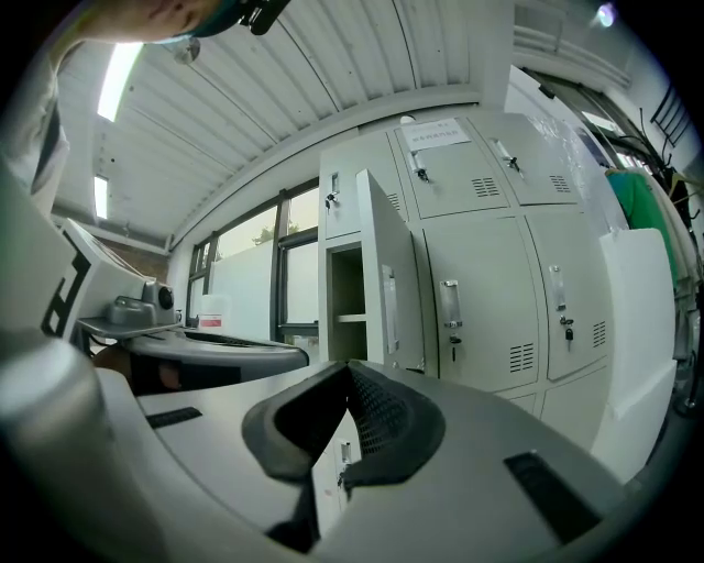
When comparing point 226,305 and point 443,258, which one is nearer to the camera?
point 443,258

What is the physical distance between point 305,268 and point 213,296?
33.19 inches

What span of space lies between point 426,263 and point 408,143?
0.44 m

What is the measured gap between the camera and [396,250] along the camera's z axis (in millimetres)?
268

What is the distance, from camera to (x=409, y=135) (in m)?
0.48

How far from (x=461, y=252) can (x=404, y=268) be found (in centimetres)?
19.4

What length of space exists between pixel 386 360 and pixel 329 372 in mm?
99

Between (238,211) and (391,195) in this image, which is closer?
(391,195)

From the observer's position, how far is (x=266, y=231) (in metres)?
1.83

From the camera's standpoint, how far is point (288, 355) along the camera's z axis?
9.3 centimetres

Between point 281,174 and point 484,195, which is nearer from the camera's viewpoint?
point 484,195

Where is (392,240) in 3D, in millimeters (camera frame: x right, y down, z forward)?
(66, -59, 254)

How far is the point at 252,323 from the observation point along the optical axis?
1.64 meters

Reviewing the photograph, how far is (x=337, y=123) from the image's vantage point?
114.6cm

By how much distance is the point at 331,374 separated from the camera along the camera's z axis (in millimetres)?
93

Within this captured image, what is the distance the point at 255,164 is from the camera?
1.51m

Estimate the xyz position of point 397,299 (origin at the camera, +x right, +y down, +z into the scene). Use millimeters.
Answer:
(67, 32, 230)

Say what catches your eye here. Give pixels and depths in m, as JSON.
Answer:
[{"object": "open door", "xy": [391, 290], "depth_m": 0.210}]
